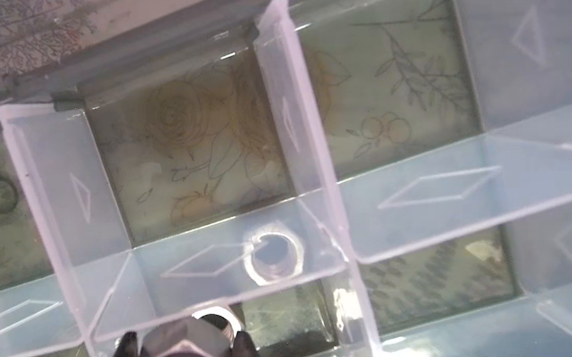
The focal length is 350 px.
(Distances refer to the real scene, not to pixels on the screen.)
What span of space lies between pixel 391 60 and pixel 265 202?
0.229 ft

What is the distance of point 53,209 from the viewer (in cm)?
8.9

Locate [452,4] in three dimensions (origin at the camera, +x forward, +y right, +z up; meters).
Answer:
(0.144, 0.058, 0.060)

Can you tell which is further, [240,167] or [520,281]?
[520,281]

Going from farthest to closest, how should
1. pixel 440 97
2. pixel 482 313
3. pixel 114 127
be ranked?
1. pixel 482 313
2. pixel 440 97
3. pixel 114 127

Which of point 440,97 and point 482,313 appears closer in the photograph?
point 440,97

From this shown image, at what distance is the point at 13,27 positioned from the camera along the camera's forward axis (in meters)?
0.114

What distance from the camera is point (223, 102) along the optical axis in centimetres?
13.5

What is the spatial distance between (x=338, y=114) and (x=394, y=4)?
1.63 inches

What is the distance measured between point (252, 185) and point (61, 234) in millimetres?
74

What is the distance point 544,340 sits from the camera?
15.5 cm

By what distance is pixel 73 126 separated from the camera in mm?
113

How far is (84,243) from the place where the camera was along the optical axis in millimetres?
102

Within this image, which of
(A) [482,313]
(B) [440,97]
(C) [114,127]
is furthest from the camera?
(A) [482,313]

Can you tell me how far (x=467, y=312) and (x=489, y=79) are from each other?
88 mm

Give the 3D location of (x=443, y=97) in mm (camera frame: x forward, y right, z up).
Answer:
(152, 56, 29)

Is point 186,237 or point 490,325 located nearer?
point 186,237

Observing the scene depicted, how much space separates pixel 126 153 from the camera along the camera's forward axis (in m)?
0.133

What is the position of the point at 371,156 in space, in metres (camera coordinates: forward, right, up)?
(0.152, 0.031, 0.009)

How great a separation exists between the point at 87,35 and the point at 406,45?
12.2 cm

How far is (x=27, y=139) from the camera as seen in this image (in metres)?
0.084

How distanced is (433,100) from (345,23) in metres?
0.043

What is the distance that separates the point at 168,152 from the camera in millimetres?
136
